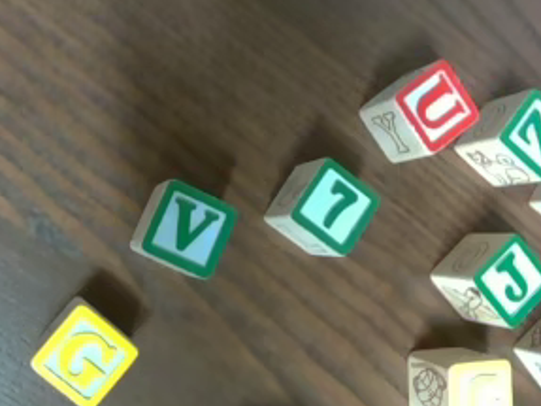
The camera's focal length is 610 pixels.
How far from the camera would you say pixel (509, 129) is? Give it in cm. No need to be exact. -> 29cm.
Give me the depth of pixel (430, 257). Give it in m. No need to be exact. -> 0.31m.
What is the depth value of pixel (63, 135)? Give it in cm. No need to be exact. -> 25cm.
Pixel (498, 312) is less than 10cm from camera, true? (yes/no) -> No.
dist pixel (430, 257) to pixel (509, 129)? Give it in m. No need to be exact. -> 0.07m.
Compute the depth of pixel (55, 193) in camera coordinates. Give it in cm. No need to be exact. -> 24cm.
